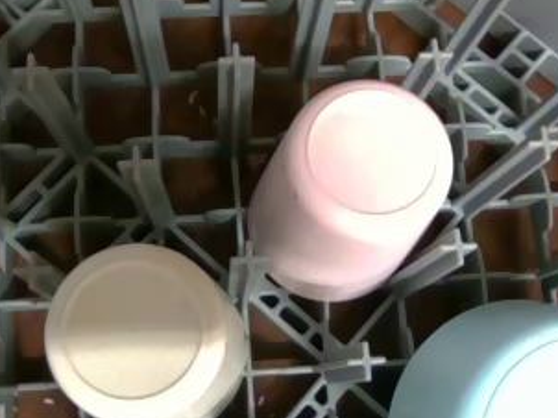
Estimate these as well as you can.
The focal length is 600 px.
If this image had been mistakenly mirrored left-to-right, on which side of the white cup located at (145, 346) would the pale pink cup located at (355, 182) appear, left or right? -> left
If an outpainting tool extended the scene outward past the pale pink cup located at (355, 182), away from the white cup located at (145, 346), which border would grow, right or left? -> right
